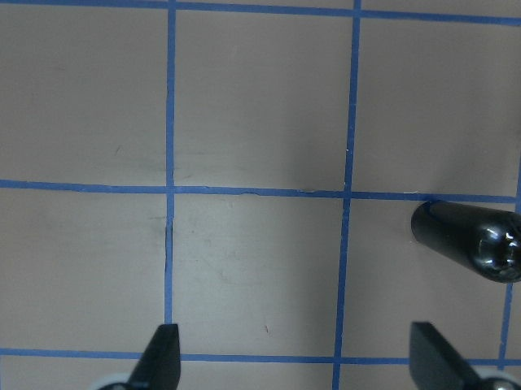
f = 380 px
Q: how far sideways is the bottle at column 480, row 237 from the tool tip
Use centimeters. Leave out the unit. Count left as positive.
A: -19.9
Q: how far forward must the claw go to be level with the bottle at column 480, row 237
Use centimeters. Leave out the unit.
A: 20.4
